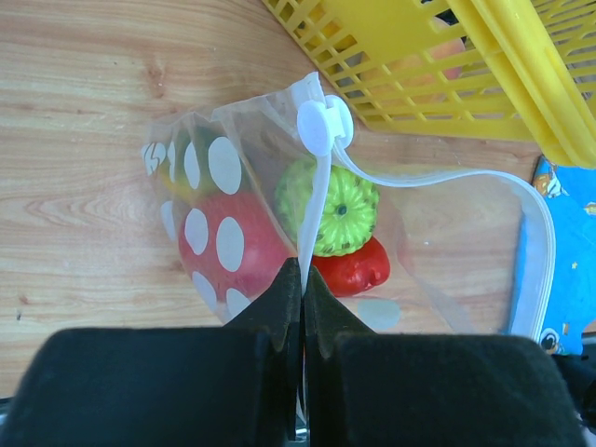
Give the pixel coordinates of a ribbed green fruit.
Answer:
[331,205]

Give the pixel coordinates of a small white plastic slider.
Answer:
(324,126)

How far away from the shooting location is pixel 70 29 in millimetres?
294

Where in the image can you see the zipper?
(447, 174)

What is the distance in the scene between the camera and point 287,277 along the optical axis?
12.4 cm

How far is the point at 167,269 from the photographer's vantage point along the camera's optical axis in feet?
1.126

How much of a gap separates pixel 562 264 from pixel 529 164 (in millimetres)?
153

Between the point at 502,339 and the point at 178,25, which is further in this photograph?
the point at 178,25

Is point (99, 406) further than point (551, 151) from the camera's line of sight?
No

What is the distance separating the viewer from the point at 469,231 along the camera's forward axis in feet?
1.470

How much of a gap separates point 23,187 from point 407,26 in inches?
12.49

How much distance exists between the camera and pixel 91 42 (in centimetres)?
30.0

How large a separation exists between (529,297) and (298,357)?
497 mm

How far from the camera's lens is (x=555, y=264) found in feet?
1.621

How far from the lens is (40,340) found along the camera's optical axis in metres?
0.318

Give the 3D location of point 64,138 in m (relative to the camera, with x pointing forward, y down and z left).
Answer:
(0.303, -0.075, 0.202)

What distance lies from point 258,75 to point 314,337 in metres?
0.320

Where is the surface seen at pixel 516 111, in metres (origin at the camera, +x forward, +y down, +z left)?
(0.187, -0.060, -0.111)

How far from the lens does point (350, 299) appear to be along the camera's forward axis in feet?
1.338

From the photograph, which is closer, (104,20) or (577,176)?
(104,20)
